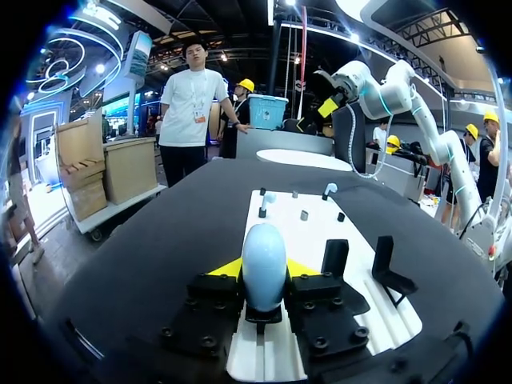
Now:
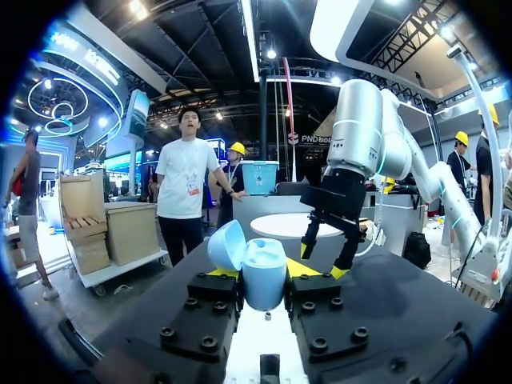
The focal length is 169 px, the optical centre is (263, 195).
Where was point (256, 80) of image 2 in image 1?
[270, 23]
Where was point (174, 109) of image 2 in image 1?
[176, 50]
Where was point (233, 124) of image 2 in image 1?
[238, 66]
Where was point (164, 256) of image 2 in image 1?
[162, 190]
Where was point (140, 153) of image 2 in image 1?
[139, 95]
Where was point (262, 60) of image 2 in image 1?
[279, 5]
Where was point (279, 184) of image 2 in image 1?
[287, 120]
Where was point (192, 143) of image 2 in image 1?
[201, 73]
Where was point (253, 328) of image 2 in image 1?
[291, 226]
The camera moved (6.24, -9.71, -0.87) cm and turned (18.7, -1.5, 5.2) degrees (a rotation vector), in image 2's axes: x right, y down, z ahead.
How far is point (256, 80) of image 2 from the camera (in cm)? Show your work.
Match in image 1: (270, 23)
Lens distortion: too large to triangulate
Depth by eye ≈ 265.2 cm
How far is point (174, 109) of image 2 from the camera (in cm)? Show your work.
Match in image 1: (176, 50)
Lens distortion: too large to triangulate
Depth by eye ≈ 506.5 cm
